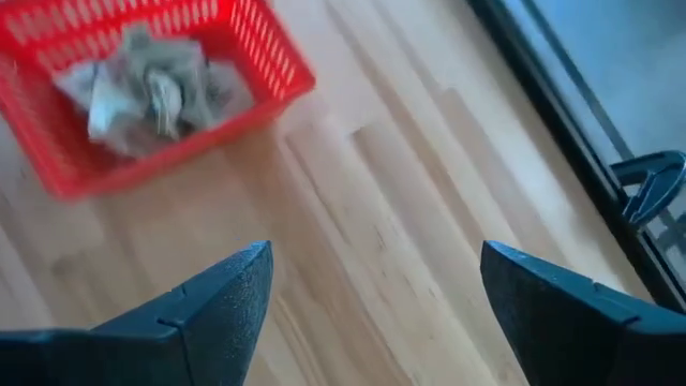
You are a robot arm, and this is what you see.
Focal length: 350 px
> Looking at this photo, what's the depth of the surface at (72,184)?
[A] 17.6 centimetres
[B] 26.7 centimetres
[A] 17.6 centimetres
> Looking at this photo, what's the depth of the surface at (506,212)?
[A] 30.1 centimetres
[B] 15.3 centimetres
[A] 30.1 centimetres
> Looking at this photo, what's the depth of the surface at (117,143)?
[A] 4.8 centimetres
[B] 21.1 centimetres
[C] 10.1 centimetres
[B] 21.1 centimetres
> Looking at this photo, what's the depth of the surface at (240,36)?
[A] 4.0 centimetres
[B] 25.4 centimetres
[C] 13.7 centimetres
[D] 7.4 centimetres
[B] 25.4 centimetres
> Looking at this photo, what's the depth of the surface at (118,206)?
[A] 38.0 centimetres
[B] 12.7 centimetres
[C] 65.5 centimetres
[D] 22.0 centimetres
[D] 22.0 centimetres
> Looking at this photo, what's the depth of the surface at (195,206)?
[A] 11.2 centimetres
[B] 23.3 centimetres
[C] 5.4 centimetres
[B] 23.3 centimetres
